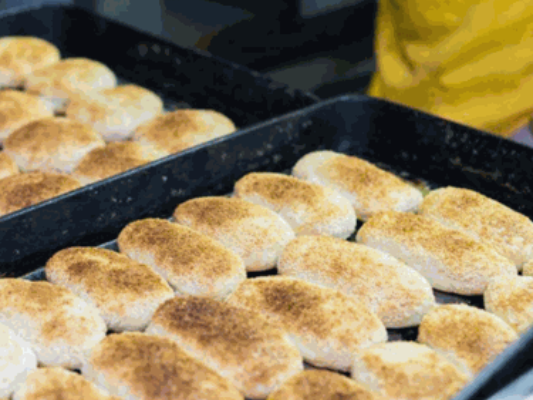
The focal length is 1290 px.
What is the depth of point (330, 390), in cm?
82.8
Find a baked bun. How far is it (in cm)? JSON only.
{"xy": [165, 385], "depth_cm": 83.7}
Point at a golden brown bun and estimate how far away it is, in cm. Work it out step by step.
Pixel: (313, 318)
Edge pixels: (240, 285), (385, 340)
Span in the image = sqrt((385 - 240)^2 + (340 - 285)^2) = 155 px
True span: about 11.0 cm
Distance from the camera = focal length * true span / span in the image = 1290 * 11.0 / 155 = 91.5 cm
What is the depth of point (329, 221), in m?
1.054
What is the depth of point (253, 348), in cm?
87.6
